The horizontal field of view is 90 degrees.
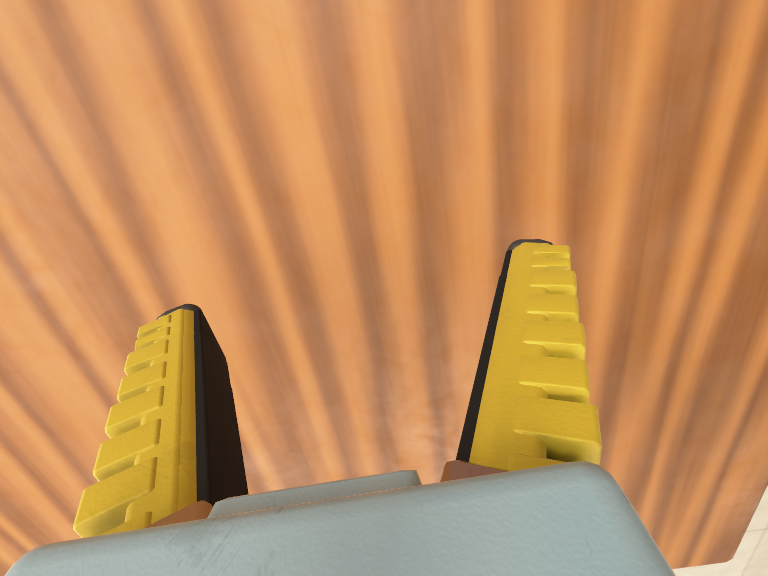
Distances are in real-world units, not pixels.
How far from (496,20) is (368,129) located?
91 mm

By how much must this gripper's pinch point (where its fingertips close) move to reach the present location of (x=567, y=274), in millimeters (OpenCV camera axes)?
(59, -10, -38)

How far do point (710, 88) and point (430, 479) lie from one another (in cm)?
39.1

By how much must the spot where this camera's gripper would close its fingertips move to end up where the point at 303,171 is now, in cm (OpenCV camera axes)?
(-4.2, -8.2, 10.6)

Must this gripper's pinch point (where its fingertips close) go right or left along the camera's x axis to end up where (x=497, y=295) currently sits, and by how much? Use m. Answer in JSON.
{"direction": "right", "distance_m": 0.041}

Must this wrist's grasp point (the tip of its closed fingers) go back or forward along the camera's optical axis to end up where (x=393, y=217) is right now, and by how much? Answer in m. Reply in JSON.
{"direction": "forward", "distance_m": 0.122}

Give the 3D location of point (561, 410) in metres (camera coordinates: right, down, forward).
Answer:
(0.030, 0.021, 0.066)

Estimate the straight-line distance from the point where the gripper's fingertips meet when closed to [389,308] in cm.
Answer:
15.8

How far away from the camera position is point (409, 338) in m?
0.311

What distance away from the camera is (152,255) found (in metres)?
0.270

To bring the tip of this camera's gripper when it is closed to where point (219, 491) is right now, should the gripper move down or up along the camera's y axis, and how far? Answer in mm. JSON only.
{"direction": "down", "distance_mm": 32}

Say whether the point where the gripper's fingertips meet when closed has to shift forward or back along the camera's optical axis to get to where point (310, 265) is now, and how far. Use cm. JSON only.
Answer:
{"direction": "forward", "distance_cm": 13.7}

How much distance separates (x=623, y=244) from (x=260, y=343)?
28.6 centimetres

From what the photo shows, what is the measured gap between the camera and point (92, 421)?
344mm

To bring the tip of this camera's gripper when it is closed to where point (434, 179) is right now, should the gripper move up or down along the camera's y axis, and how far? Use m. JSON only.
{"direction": "up", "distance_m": 0.078}

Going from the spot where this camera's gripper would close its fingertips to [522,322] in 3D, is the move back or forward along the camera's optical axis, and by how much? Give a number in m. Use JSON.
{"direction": "back", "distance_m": 0.051}

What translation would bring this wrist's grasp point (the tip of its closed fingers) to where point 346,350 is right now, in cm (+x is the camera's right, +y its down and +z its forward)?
(-2.1, 4.5, 17.5)

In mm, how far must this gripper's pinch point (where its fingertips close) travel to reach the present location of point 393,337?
175

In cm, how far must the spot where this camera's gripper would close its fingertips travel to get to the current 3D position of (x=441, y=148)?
14.6

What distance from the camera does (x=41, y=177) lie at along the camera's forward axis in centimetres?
24.2
